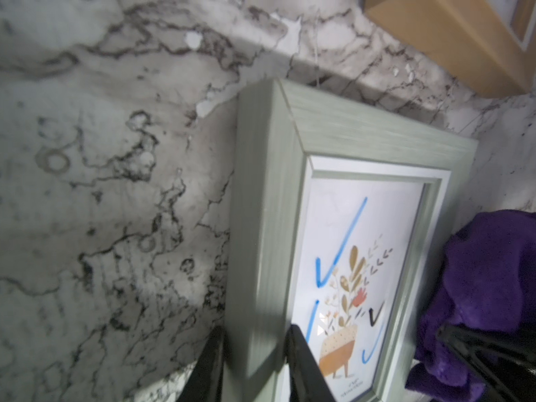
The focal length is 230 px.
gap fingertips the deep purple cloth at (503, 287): 14 centimeters
